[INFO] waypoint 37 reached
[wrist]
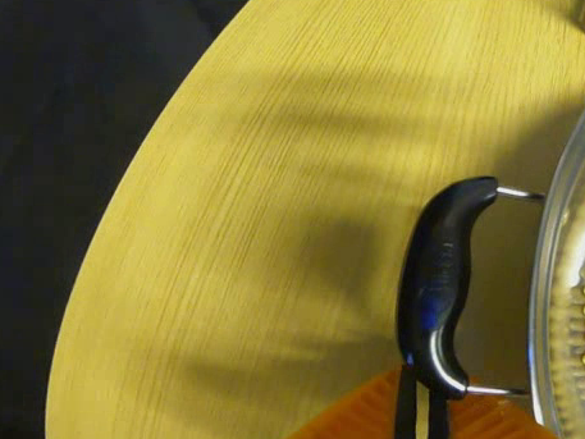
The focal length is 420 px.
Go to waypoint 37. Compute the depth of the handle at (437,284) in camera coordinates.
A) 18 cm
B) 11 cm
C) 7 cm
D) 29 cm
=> B
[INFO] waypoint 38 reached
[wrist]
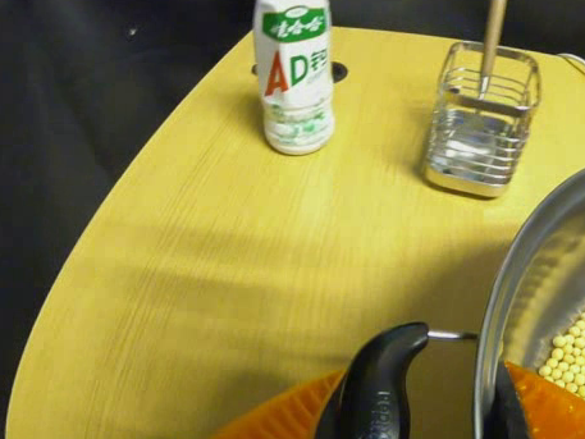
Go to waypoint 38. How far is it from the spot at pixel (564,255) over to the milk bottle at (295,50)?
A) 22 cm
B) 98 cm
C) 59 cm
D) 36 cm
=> A
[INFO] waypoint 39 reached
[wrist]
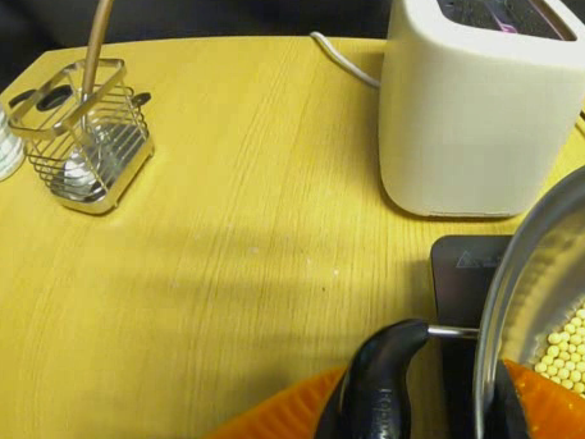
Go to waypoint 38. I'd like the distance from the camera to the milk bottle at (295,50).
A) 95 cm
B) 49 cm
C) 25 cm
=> C
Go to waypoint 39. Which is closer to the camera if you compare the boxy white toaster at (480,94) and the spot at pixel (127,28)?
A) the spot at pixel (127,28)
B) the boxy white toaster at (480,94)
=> B
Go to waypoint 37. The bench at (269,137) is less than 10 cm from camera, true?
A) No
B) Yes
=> A
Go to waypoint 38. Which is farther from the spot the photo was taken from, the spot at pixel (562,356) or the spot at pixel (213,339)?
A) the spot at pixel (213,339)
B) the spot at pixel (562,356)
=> A
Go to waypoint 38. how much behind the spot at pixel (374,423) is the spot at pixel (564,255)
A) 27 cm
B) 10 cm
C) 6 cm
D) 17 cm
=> C
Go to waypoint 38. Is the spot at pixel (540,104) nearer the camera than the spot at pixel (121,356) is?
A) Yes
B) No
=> B
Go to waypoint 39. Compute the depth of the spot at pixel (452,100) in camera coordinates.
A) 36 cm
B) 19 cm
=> B
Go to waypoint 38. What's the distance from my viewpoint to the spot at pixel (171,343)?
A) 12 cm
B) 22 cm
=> B
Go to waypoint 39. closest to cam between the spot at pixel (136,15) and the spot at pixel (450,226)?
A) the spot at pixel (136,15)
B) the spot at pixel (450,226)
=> B
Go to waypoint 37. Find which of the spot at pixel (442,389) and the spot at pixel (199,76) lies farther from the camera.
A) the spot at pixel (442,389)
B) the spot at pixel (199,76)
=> B
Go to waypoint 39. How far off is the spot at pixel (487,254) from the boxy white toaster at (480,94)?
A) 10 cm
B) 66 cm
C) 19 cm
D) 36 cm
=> A
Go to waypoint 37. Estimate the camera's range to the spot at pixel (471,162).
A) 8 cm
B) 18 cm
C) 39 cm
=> B
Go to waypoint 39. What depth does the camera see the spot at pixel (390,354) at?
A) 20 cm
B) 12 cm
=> B
